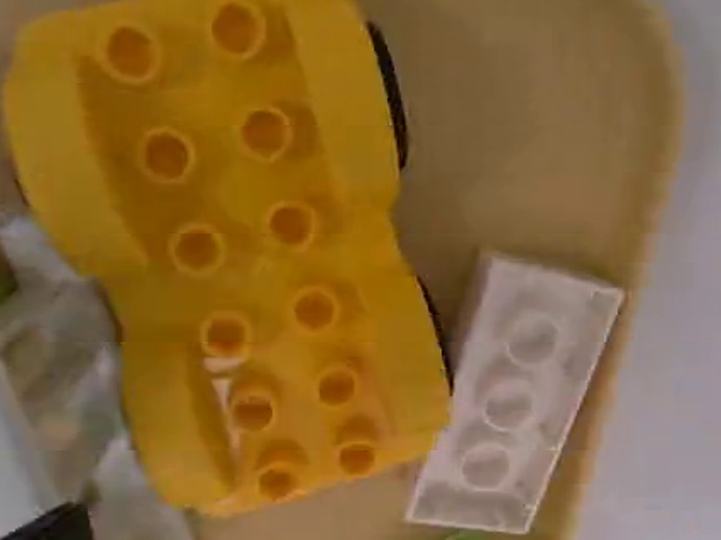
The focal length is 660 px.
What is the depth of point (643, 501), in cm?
19.2
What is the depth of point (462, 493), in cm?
15.6
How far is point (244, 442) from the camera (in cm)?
12.9
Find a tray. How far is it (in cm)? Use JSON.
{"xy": [537, 104], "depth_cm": 14.2}
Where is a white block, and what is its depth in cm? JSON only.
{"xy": [486, 420], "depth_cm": 15.2}
